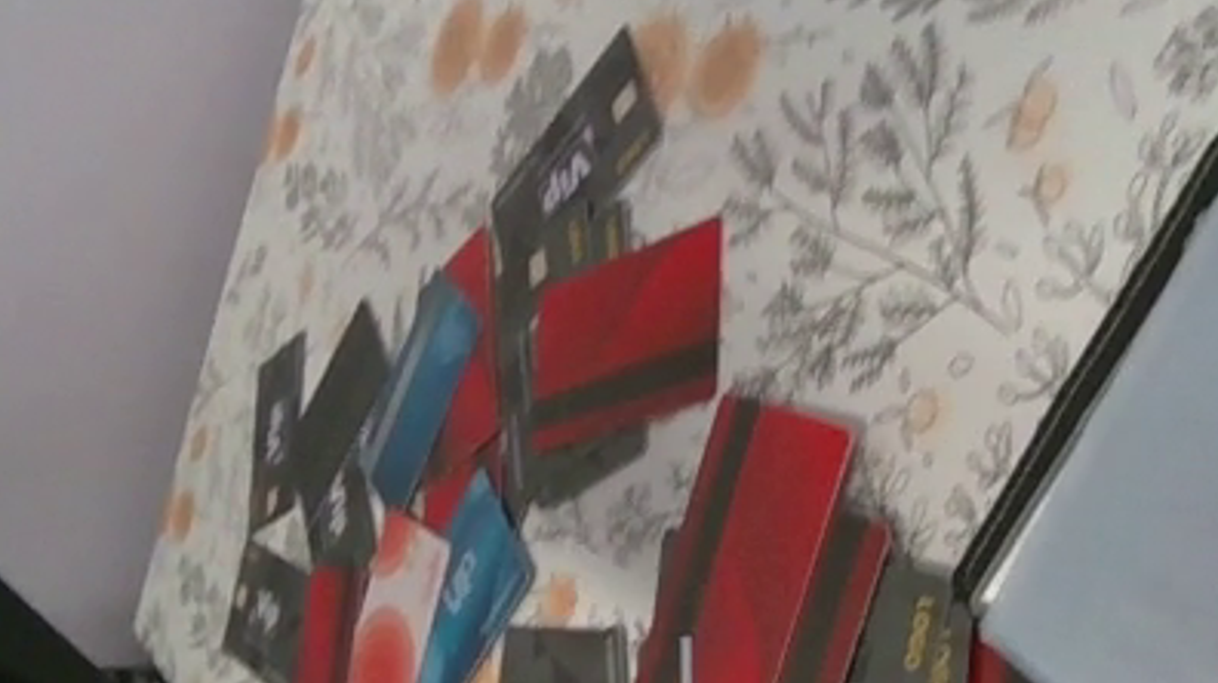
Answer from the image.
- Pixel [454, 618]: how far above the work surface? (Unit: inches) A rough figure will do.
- 0 inches
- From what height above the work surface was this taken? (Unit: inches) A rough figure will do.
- 9 inches
